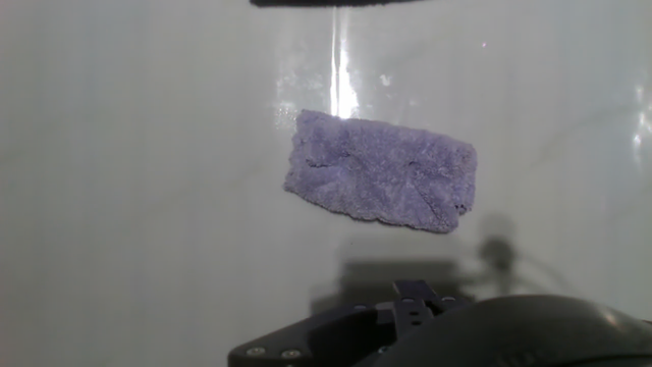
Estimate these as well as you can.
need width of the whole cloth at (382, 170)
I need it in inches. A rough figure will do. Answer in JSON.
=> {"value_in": 3}
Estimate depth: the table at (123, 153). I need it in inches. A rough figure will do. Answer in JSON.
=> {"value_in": 16}
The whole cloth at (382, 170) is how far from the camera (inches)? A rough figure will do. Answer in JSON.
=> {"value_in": 14}
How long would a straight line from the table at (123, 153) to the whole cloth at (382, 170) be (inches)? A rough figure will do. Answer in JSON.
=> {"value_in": 9}
